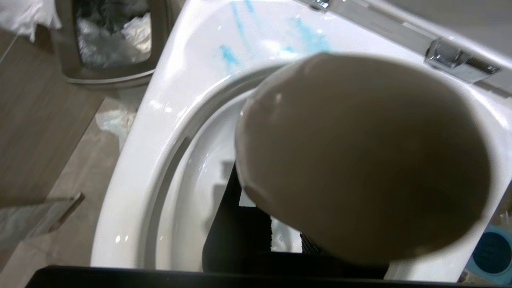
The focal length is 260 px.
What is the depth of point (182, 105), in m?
0.267
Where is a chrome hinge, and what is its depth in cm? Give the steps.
Position in the image: (447, 58)
Edge pixels: (428, 48), (486, 77)
Apparent span = sqrt((486 - 428)^2 + (77 - 48)^2) = 65 px
Real span ≈ 6.6 cm
Depth = focal length * real span / apparent span = 260 * 6.6 / 65 = 26.4 cm
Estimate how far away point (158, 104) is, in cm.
26.6
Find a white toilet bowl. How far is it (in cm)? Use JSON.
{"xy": [237, 38], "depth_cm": 27.3}
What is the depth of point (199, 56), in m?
0.271
